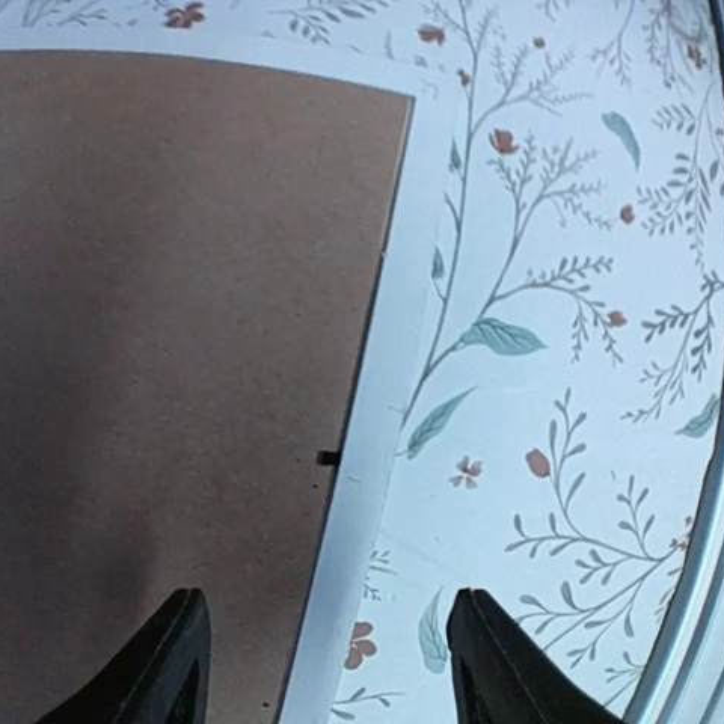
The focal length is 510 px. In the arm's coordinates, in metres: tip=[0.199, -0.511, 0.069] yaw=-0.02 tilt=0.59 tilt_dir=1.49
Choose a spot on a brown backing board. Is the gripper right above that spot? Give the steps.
Brown backing board: at (116, 252)
Spot straight below the gripper: (324, 553)
Offset right in the picture ≈ -0.066 m
Offset up in the picture ≈ 0.093 m
Picture right, in the arm's axes = (cos(yaw), sin(yaw)) = (cos(-0.02), sin(-0.02)) = (1.000, -0.020)
Picture up, in the arm's axes = (-sin(yaw), cos(yaw)) = (0.020, 1.000)
Move = offset right * picture right + offset up * picture up = -0.066 * (1.000, -0.020) + 0.093 * (0.020, 1.000) = (-0.064, 0.094) m
Goal = tip + move = (0.199, -0.511) + (-0.064, 0.094) = (0.135, -0.417) m
Length of the move = sqrt((-0.064)^2 + 0.094^2) = 0.114 m
Lined up (within 0.02 m)? 0.114 >= 0.02, so no
